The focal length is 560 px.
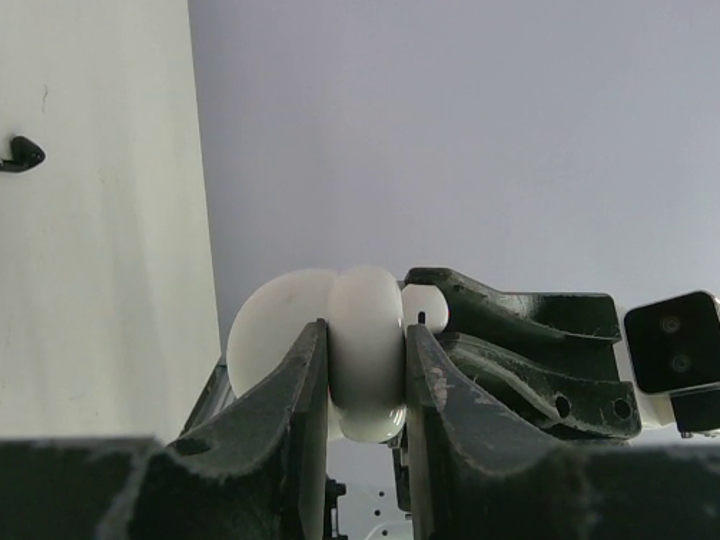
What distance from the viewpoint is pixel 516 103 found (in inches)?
29.47

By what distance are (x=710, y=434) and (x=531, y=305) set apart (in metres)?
0.12

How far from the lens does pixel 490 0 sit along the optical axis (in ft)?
2.35

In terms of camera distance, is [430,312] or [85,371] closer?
[430,312]

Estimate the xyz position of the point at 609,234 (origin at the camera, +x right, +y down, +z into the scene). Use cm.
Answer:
(36.2, -5.2, 79.7)

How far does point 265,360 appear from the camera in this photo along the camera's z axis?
0.15 m

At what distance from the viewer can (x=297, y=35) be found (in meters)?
0.72

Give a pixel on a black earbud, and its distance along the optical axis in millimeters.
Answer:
(17, 155), 288 millimeters

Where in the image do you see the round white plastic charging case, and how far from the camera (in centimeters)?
[274, 340], 15.1 centimeters

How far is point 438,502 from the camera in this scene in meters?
0.09

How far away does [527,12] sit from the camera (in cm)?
72.0

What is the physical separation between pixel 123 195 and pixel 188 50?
0.953 feet

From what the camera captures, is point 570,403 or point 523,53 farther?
point 523,53

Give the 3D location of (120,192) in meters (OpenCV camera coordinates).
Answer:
(-0.185, -0.060, 0.436)

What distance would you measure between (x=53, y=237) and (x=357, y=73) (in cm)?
50.2

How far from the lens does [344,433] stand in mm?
153

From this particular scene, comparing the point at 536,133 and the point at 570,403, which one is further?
the point at 536,133

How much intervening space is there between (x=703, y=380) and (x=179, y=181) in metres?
0.52

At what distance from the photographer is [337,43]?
28.49 inches
